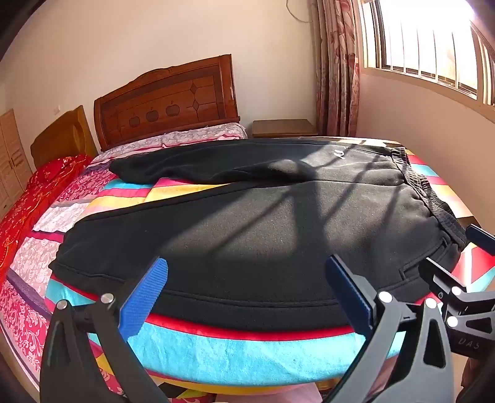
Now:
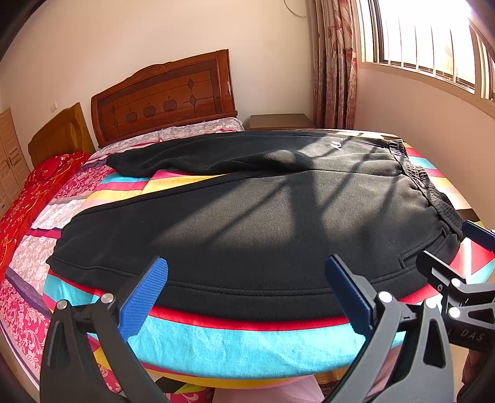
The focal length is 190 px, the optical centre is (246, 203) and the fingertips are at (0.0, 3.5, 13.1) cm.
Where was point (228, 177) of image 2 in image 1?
[231, 187]
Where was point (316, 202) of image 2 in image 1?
[318, 214]
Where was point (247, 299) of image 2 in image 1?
[250, 310]
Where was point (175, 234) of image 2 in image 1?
[179, 244]
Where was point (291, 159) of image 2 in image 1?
[295, 169]
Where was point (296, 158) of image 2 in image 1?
[299, 168]
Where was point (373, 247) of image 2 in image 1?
[374, 258]
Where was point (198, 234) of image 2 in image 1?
[202, 245]
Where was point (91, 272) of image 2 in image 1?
[95, 279]
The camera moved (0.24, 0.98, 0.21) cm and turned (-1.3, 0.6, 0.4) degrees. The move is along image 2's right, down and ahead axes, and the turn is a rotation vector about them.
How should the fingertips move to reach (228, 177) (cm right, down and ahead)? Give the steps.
Match in image 1: (231, 187)
Lens distortion: small
Corrected for the turn = (231, 187) rotated by (1.3, -0.6, -0.4) degrees = (229, 183)
Shift in y = 183 - 177 = 6 px, too small to triangulate
Depth by eye ≈ 34.5 cm
Right of the camera = (x - centre x) × depth / focal length = (228 - 246) × 34.5 / 190 = -3.3 cm
Down from the camera = (y - centre y) × depth / focal length = (177 - 203) × 34.5 / 190 = -4.7 cm
Offset = (right, down, depth) - fingertips = (-3.3, -4.7, 34.5) - (0.0, 3.5, 13.1) = (-3.3, -8.2, 21.4) cm
If I closed now, would that point be between the fingertips? no
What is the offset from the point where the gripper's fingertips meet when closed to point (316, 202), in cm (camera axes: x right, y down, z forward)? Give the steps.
Match in image 1: (318, 214)
Lens distortion: small
Corrected for the turn = (318, 214) rotated by (1.3, -0.6, -0.4) degrees = (316, 209)
Shift in y = 209 - 202 = 7 px, too small to triangulate
Depth by eye ≈ 26.8 cm
Right of the camera ≈ 10.3 cm
Down from the camera ≈ -0.1 cm
Offset = (right, down, depth) - fingertips = (10.3, -0.1, 26.8) - (0.0, 3.5, 13.1) = (10.3, -3.6, 13.7) cm
If I closed now, would that point be between the fingertips? no
